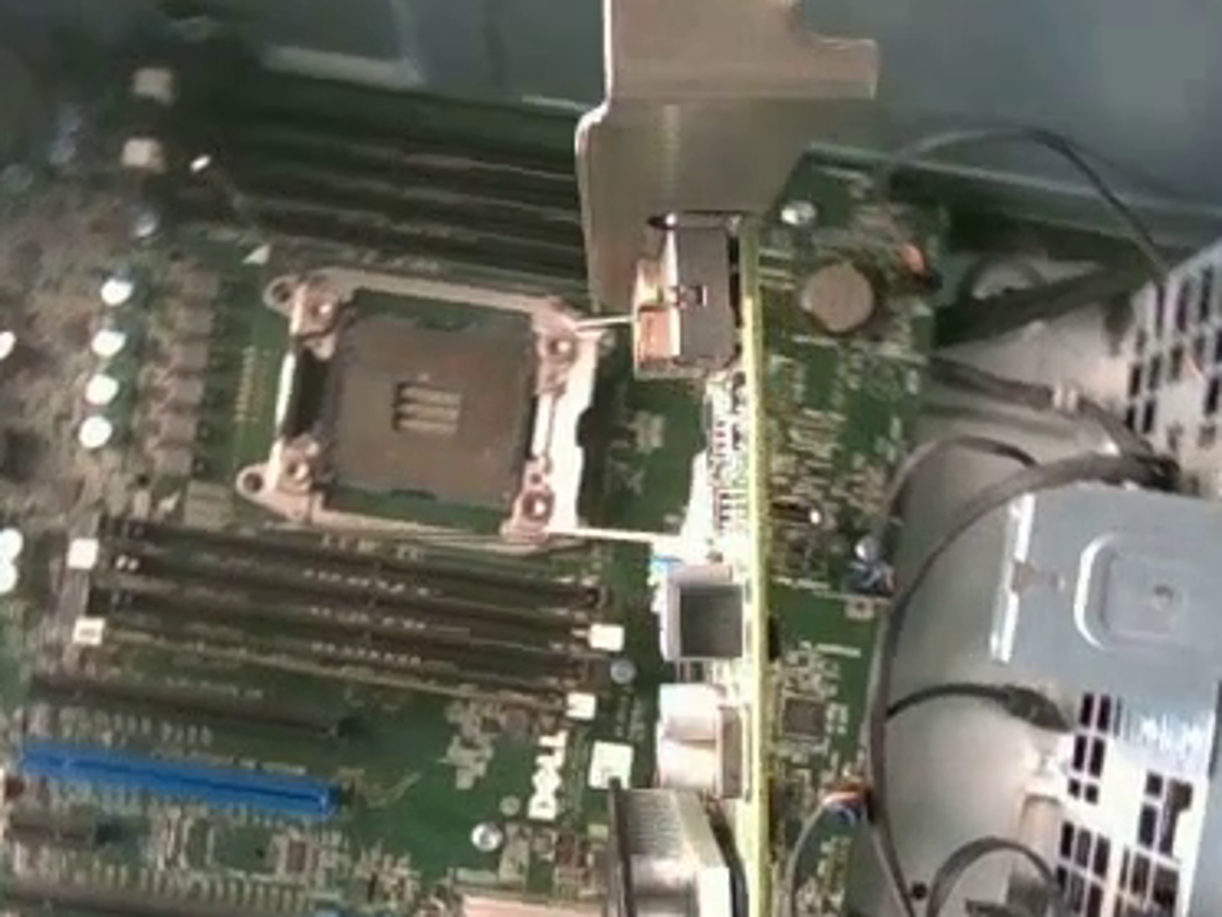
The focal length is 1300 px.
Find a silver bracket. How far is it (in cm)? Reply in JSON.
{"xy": [1141, 596], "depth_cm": 30.4}
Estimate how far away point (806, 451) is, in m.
0.381
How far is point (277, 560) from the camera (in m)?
0.376
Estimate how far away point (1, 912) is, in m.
0.377
